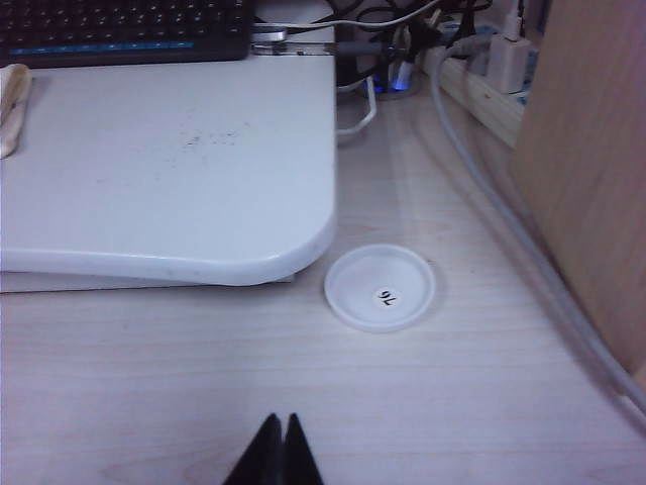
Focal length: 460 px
which is deeper the point at (388, 182) or the point at (606, 288) -> The point at (388, 182).
which is deeper the point at (549, 348) or the point at (19, 102) -> The point at (19, 102).
which is deeper the point at (277, 220) or the point at (566, 184) -> The point at (566, 184).
Let me know the depth of the point at (474, 326). -> 267 mm.
In three-dimensional space, how far apart are the point at (277, 220) and the point at (388, 182)? -> 156 mm.
